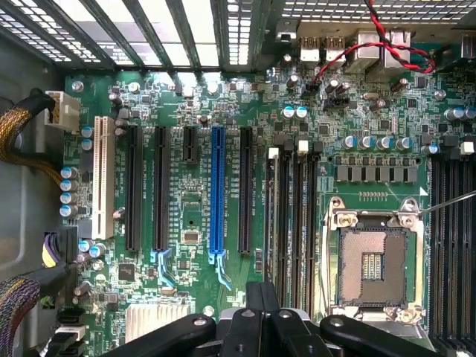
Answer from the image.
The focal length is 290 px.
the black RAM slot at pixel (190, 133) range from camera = 210 mm
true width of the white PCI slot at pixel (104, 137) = 14 mm
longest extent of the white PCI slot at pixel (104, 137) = 85 mm
